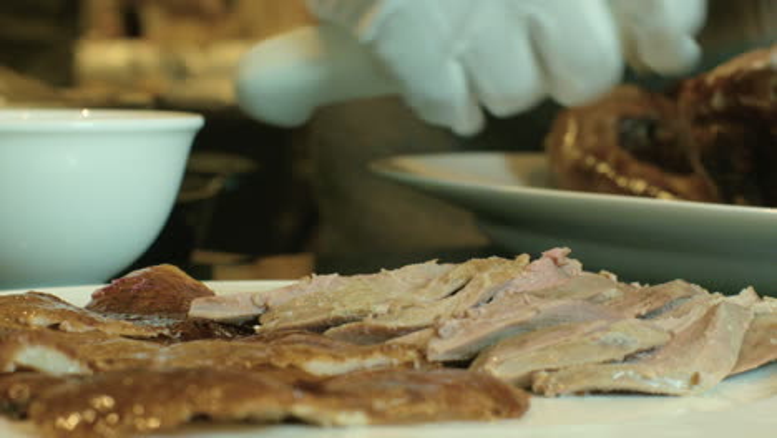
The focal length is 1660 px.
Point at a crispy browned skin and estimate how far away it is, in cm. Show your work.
Pixel: (429, 395)
Endpoints: (324, 390), (528, 403)
Apparent size = sqrt((528 - 324)^2 + (403 - 390)^2) = 204 px
Real size ≈ 4.8 cm
Distance from the camera = focal length * real size / apparent size = 1660 * 4.8 / 204 = 39.1 cm
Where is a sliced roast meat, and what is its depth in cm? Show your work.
Pixel: (374, 296)
Endpoints: (261, 324), (503, 261)
Apparent size = sqrt((503 - 261)^2 + (324 - 261)^2) = 250 px
Real size ≈ 7.0 cm
Distance from the camera = focal length * real size / apparent size = 1660 * 7.0 / 250 = 46.5 cm
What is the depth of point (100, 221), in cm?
56.6
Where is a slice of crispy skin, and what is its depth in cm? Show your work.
Pixel: (150, 292)
Endpoints: (87, 304), (208, 287)
Apparent size = sqrt((208 - 87)^2 + (304 - 287)^2) = 122 px
Real size ≈ 3.6 cm
Distance from the camera = focal length * real size / apparent size = 1660 * 3.6 / 122 = 49.0 cm
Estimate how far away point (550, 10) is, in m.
0.72
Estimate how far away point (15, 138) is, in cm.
54.5
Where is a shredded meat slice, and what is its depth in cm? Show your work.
Pixel: (664, 364)
Endpoints: (537, 392), (742, 337)
Apparent size = sqrt((742 - 537)^2 + (392 - 337)^2) = 212 px
Real size ≈ 5.5 cm
Distance from the camera = focal length * real size / apparent size = 1660 * 5.5 / 212 = 43.1 cm
